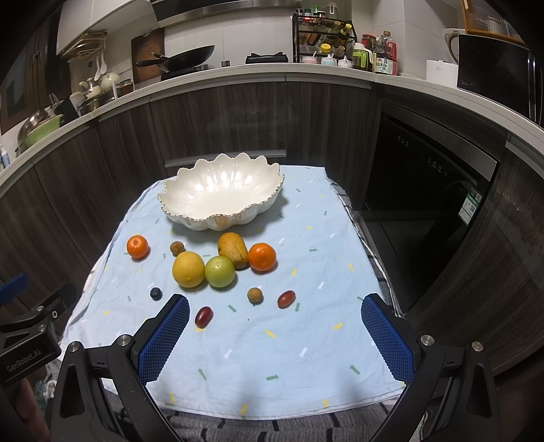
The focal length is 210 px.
The camera sees the empty white scalloped bowl @ 221,197 at a depth of 496 mm.
In camera coordinates, the yellow citrus @ 189,269 has a depth of 288 mm.
The spot at pixel 357,146 is farther from the camera than the blueberry @ 155,293 by 542 mm.
Of the light blue cloth @ 289,340 and the mango @ 233,250, the one in front from the camera's view is the light blue cloth.
The z-distance from the camera to the green fruit @ 220,271 is 294 mm.
Comparing how far the spot at pixel 264,328 and the dishwasher @ 425,204 are from the camera, the farther is the dishwasher @ 425,204.
In the real scene, the mango @ 233,250 and the green fruit @ 220,271 are separated by 51 mm, point to point.
